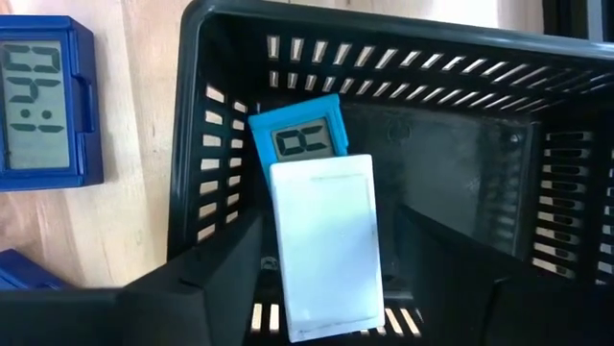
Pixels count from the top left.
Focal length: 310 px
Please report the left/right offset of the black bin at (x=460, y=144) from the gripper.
Right: 58 millimetres.
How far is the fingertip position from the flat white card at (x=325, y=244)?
12 millimetres.
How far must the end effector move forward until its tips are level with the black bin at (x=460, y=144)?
39 millimetres.
